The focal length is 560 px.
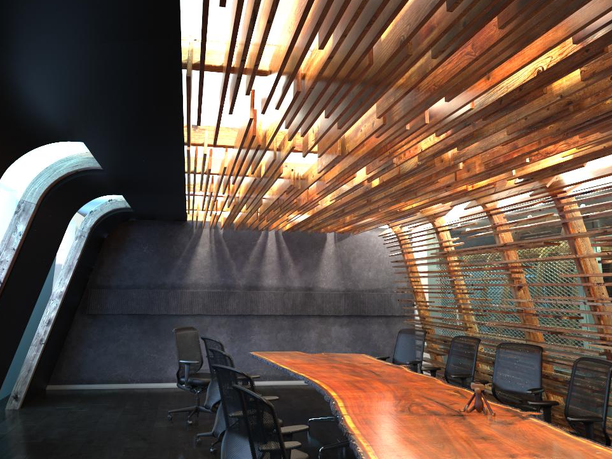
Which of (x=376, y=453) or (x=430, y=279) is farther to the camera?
(x=430, y=279)

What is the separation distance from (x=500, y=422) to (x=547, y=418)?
3.83 ft

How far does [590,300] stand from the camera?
579 cm

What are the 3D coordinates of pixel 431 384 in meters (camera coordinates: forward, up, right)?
(6.40, -1.66, 1.37)

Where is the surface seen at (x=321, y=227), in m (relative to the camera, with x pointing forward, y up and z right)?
(10.46, 0.05, 0.30)

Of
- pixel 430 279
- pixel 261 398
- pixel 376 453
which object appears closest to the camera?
pixel 261 398

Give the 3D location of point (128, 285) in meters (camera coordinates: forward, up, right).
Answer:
(10.91, -1.04, -3.37)

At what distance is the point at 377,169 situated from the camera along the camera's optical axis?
5386 mm

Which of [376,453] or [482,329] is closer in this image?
[376,453]

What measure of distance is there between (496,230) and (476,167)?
1965mm

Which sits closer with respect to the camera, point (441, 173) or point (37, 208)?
point (441, 173)

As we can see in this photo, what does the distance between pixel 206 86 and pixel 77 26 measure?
2.28 metres

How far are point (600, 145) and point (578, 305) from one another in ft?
11.8

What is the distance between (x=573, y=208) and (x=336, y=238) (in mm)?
6390

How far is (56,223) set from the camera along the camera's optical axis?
7.02m

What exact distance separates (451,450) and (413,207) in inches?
170

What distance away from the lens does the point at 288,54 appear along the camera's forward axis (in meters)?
2.63

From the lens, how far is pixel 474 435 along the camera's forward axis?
4.21 m

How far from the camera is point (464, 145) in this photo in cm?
435

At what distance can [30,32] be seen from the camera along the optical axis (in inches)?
107

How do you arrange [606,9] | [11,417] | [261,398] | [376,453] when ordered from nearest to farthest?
[606,9] < [261,398] < [376,453] < [11,417]

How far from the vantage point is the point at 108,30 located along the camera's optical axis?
105 inches

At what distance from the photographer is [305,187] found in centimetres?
638
